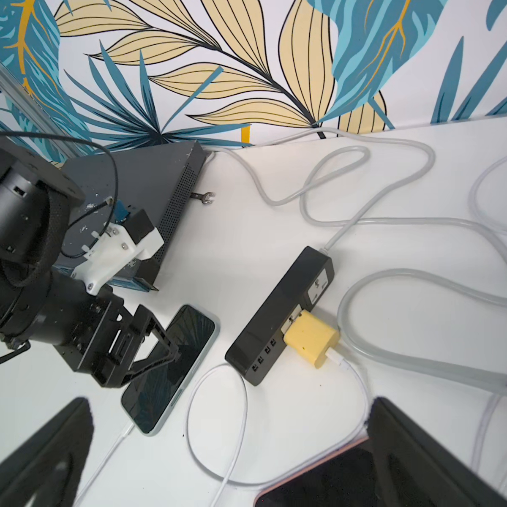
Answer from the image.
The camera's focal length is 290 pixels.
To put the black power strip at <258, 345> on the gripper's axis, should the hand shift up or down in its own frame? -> Move down.
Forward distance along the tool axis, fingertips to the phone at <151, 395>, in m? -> 0.18 m or so.
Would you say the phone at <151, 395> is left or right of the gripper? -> Easy: left.
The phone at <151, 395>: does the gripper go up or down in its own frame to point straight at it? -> Shift down.
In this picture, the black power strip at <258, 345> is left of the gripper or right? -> I'd say right.
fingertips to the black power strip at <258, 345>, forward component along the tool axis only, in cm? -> Estimated 16 cm.
